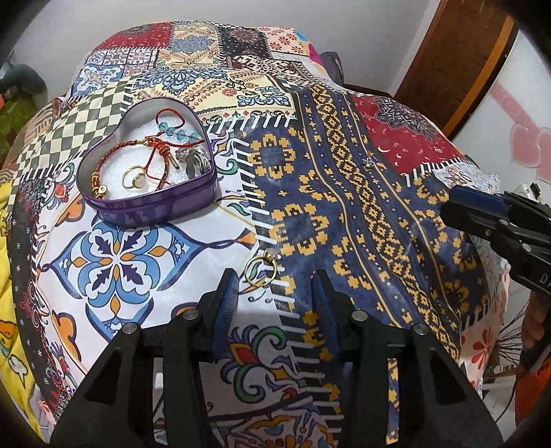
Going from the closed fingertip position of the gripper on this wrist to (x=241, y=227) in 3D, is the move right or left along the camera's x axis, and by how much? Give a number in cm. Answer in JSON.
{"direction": "left", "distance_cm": 2.3}

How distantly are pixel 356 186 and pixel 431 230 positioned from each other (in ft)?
0.26

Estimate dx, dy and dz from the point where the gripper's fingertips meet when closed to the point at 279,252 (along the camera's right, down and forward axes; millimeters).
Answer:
(2, -16, 2)

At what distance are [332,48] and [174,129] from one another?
67.47 inches

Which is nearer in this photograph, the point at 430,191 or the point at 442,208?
the point at 442,208

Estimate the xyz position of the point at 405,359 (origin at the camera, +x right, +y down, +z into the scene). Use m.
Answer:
(0.049, 0.053, 0.057)

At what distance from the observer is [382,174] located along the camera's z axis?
0.20 meters

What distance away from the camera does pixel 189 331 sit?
0.220 feet

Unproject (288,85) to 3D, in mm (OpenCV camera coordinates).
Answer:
(15, -168, 223)

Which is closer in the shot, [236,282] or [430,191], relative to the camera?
[236,282]

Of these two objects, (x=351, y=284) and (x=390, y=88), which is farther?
(x=390, y=88)

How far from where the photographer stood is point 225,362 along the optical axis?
0.288 feet

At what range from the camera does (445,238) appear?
0.14m

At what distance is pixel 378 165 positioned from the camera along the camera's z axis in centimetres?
20.3

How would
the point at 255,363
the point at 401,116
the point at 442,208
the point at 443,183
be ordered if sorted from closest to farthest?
the point at 255,363
the point at 442,208
the point at 443,183
the point at 401,116

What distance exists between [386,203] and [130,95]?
0.937 ft

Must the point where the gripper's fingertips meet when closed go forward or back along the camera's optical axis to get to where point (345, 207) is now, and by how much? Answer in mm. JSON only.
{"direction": "forward", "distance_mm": 31}

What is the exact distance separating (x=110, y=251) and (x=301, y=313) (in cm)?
12.8

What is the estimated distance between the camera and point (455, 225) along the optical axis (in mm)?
106

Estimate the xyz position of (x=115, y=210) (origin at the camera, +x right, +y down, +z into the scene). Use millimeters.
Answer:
(-96, -7, 100)

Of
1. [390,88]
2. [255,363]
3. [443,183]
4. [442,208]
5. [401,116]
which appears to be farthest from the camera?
[390,88]

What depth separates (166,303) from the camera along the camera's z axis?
0.322 ft

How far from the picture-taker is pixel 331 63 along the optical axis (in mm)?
1143

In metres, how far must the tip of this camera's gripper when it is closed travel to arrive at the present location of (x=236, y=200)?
0.06

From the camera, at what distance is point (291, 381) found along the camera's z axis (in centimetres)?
9.0

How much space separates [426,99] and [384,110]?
183.8 centimetres

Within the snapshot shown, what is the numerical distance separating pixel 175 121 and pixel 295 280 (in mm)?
145
